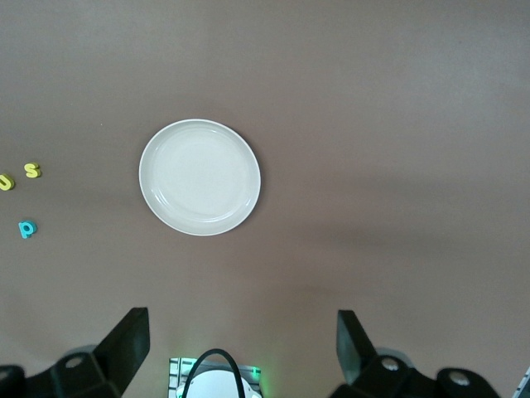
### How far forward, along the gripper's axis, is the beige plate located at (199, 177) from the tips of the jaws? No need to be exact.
393 millimeters

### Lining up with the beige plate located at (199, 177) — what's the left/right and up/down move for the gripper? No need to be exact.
100 millimeters to the left and 53 millimeters up

